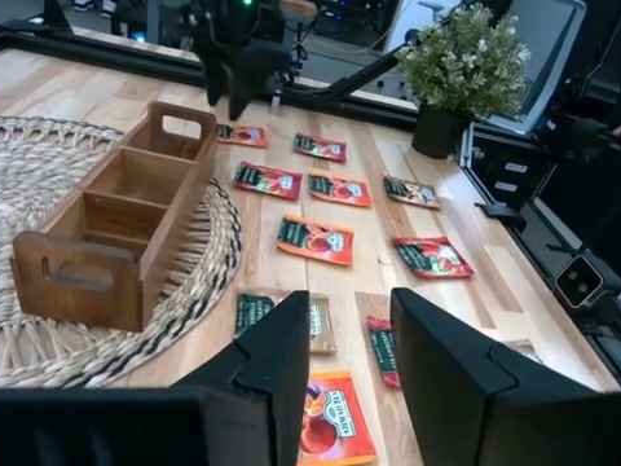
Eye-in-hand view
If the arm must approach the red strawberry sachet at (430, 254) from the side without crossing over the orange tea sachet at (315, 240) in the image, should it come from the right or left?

right

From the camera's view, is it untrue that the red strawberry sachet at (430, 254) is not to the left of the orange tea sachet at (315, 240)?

no

